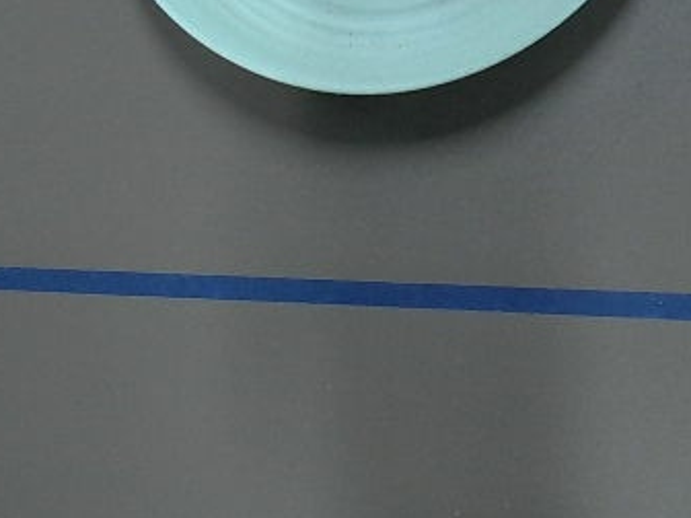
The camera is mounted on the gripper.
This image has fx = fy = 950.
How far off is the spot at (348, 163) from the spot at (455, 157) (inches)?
1.7
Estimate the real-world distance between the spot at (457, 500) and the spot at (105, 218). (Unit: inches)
7.5
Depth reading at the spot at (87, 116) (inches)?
16.4
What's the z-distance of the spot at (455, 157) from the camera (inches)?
14.9
